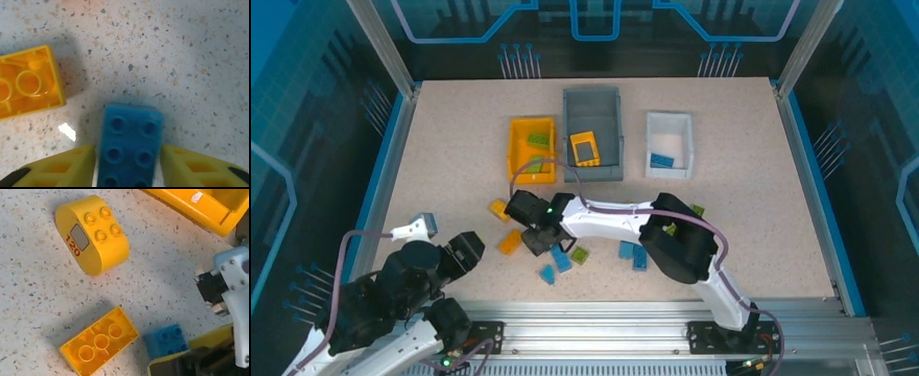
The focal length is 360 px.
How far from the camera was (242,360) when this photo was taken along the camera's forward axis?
0.226 metres

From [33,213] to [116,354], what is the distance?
137 millimetres

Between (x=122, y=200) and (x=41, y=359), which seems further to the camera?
(x=122, y=200)

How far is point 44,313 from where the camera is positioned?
29.7 centimetres

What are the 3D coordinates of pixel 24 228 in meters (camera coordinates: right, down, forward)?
(-0.080, -0.042, 0.313)

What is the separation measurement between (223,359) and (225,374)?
0.035 ft

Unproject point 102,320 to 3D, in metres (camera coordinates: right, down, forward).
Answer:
(-0.017, 0.031, 0.296)

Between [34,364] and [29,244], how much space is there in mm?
98

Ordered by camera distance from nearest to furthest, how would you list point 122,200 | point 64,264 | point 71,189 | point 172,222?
1. point 64,264
2. point 71,189
3. point 122,200
4. point 172,222

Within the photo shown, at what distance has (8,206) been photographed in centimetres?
31.3

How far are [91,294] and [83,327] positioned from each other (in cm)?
3.1

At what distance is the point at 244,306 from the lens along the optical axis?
0.224 m

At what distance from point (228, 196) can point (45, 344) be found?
0.258 metres

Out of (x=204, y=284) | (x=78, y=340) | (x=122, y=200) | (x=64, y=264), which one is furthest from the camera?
(x=122, y=200)

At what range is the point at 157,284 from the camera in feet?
1.179

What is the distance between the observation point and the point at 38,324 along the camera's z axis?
0.292 metres

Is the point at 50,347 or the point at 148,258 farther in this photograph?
the point at 148,258

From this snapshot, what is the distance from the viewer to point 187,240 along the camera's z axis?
1.307 ft

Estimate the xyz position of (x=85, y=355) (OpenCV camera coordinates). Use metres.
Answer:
(-0.030, 0.056, 0.279)

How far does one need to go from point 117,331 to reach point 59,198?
130mm

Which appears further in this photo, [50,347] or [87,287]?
[87,287]

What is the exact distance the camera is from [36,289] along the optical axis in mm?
301

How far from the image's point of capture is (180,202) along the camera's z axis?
1.204ft
